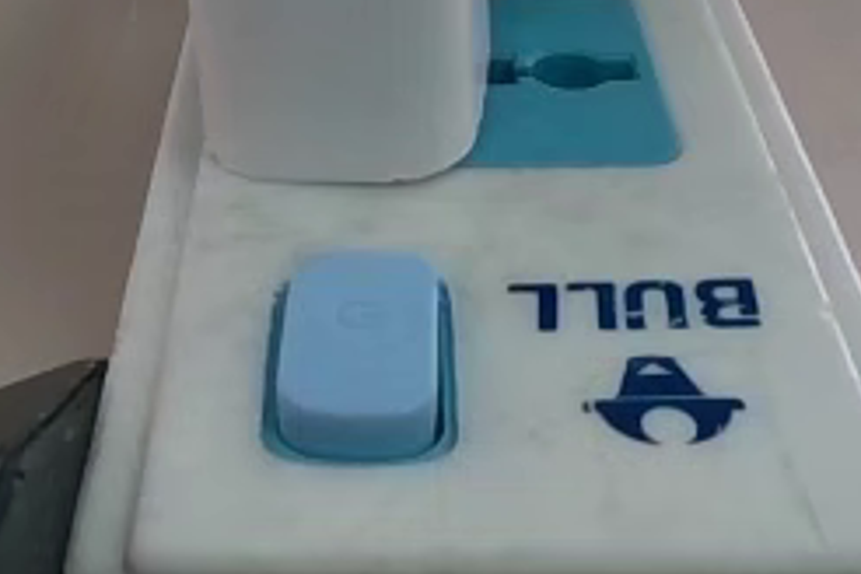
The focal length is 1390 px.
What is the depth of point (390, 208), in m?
0.114
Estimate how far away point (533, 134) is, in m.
0.122
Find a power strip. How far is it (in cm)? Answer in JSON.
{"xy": [677, 530], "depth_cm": 8.5}
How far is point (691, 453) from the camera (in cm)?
9.1
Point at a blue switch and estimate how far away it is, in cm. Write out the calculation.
Pixel: (355, 372)
Edges: (271, 358), (446, 358)
Size in the image = 446 - 271 = 175 px
Actual size ≈ 1.2 cm
Distance = focal length * actual size / size in the image = 1390 * 1.2 / 175 = 9.5 cm
